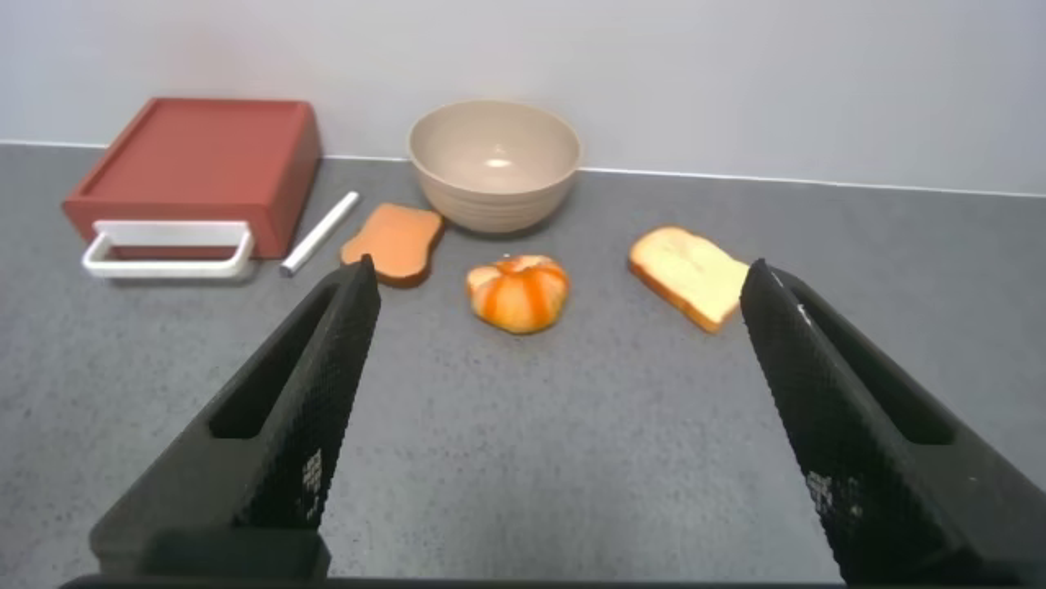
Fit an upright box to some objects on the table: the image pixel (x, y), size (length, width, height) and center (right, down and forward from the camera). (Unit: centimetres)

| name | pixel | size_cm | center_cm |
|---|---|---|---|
| orange striped bread bun | [520, 293] | [9.7, 9.3, 4.4] | [-0.6, -0.1, 54.2] |

